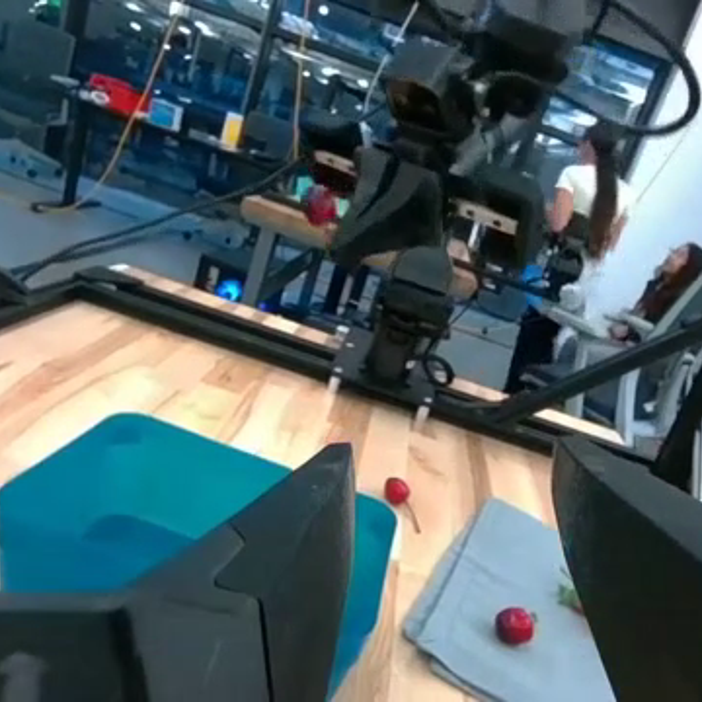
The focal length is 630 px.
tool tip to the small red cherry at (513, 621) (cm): 33.8
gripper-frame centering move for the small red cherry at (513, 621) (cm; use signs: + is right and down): 6.7, 24.2
